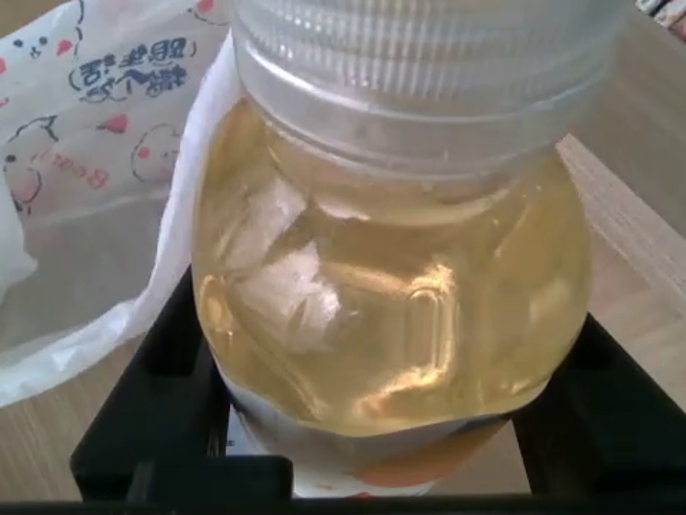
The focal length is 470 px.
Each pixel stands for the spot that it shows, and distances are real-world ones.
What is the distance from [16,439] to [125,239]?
0.175 metres

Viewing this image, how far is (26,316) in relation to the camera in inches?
13.01

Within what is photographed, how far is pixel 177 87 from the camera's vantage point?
1.220 ft

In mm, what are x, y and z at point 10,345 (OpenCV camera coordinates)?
(-240, 63, 317)

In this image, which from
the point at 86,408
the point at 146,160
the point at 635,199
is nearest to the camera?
the point at 635,199

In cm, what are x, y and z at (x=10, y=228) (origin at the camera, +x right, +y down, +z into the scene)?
(-23.3, -2.1, 30.7)

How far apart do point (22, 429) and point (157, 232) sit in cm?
18.9

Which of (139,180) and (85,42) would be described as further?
(139,180)

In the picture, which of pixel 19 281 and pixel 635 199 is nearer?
pixel 635 199

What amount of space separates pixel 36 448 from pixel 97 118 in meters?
0.243

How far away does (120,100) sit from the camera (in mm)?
342

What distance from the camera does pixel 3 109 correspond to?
271 mm

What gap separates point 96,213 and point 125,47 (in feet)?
0.520

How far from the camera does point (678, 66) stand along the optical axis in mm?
288

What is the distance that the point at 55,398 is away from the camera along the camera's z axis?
0.320 m

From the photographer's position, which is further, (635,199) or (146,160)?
(146,160)

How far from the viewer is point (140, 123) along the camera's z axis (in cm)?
37.2

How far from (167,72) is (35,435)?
11.19 inches

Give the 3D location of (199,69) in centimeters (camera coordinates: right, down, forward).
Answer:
(-11.9, -15.5, 37.2)

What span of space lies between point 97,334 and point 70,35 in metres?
0.180

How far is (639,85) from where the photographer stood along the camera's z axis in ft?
0.913

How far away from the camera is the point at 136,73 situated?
0.329 metres

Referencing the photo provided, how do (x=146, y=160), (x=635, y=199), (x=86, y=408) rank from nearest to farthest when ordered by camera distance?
(x=635, y=199)
(x=86, y=408)
(x=146, y=160)
